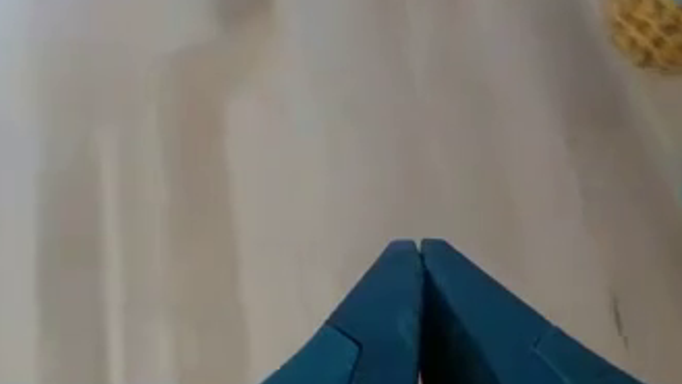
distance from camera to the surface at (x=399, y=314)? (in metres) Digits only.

0.077

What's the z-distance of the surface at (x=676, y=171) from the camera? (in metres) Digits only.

0.447

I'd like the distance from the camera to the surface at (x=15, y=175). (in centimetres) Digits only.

49.1

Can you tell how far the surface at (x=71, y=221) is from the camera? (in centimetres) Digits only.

47.9

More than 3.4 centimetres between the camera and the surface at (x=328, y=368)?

Yes

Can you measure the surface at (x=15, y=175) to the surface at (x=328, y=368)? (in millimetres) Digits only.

488

